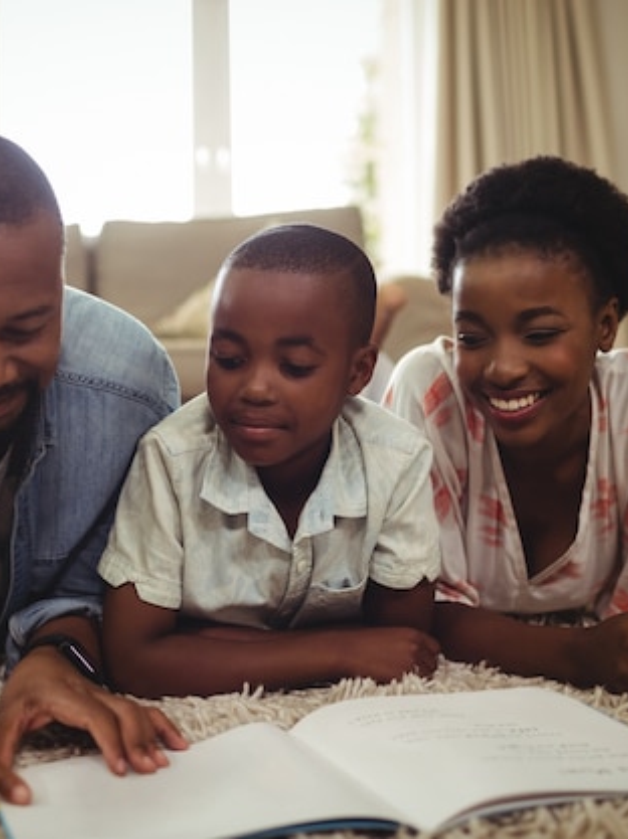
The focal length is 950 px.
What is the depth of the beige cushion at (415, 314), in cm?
263.3
